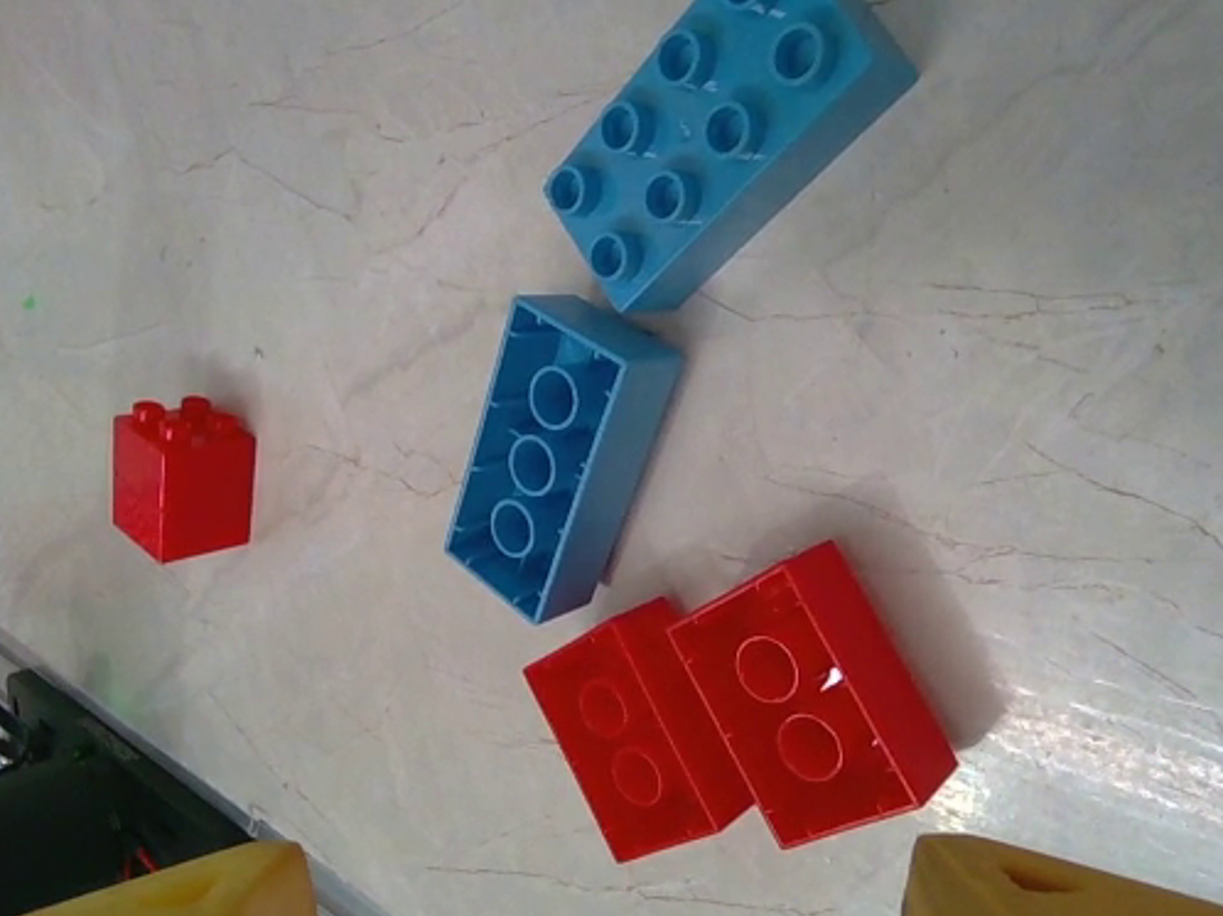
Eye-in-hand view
Question: Seen from the camera, does the long blue lego at pixel x=583, y=379 have to move closer or farther to get over to the red lego at pixel x=185, y=462?
Answer: farther

Question: Given a maximum jaw aperture of 20 mm, is the red lego at pixel x=185, y=462 narrow enough to be grasped between the jaws? (Y/N)
Answer: N

Question: Is the width of the long blue lego at pixel x=583, y=379 shorter than 70 mm? (Y/N)
Answer: Y

Question: Going by the image alone, is the long blue lego at pixel x=583, y=379 on the right or the left of the red lego at pixel x=185, y=462?
Answer: right

